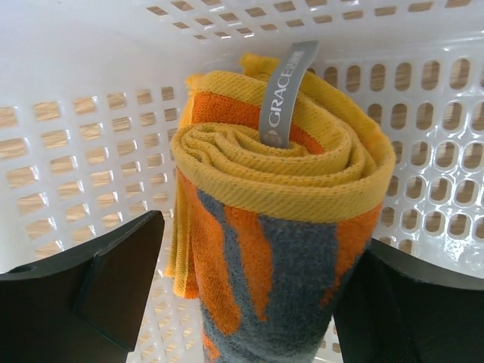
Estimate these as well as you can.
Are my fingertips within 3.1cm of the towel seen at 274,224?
No.

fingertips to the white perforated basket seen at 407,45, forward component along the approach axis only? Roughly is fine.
Something like 4cm.

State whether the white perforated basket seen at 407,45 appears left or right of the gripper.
Right for the white perforated basket seen at 407,45.

